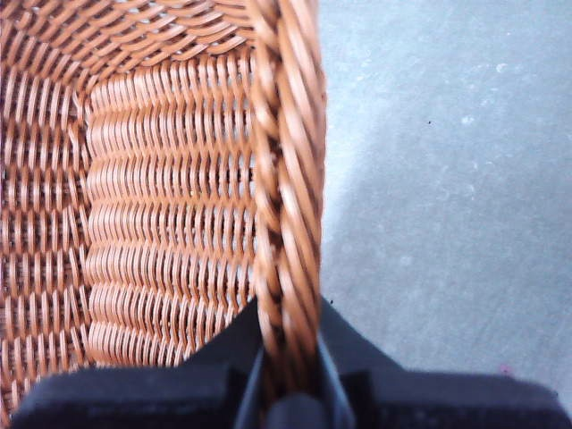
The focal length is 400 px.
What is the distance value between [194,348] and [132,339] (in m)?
0.04

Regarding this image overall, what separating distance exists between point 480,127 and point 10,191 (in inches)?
17.20

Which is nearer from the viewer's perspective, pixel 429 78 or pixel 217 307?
pixel 217 307

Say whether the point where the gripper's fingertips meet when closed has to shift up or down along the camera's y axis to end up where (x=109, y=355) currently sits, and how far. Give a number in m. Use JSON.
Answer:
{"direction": "down", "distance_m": 0.049}

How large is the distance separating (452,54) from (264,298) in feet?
1.70

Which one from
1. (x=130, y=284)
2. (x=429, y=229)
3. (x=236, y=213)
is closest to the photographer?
(x=236, y=213)

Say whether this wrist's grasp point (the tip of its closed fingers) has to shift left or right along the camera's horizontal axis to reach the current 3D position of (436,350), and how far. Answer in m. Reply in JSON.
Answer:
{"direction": "right", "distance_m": 0.127}

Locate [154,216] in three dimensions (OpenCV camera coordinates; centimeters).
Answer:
(-7.0, 0.2, 20.2)

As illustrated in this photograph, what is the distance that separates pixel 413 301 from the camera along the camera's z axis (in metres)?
0.38

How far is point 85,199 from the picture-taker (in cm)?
23.2

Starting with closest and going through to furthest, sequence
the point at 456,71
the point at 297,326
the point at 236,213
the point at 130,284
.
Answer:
the point at 297,326
the point at 236,213
the point at 130,284
the point at 456,71

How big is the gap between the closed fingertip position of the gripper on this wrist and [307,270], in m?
0.05

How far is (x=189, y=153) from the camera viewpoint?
0.632 ft

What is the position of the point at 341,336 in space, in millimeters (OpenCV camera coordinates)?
(11, 29, 94)

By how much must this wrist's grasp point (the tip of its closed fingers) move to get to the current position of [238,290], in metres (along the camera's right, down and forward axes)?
(-0.024, 0.008, 0.041)

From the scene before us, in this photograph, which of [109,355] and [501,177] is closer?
[109,355]

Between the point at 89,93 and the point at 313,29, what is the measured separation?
19.0 centimetres

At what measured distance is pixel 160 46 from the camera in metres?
0.19

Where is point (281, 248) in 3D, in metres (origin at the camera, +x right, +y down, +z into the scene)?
(-0.003, 0.008, 0.091)

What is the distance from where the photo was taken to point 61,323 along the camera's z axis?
0.735ft

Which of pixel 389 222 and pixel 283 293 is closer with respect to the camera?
pixel 283 293

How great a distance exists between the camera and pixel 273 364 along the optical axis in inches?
3.62

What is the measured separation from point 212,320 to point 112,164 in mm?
105

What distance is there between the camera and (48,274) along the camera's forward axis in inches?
8.71

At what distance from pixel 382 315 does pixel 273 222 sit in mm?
323

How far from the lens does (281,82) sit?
0.09 m

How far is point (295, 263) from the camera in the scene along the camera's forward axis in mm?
87
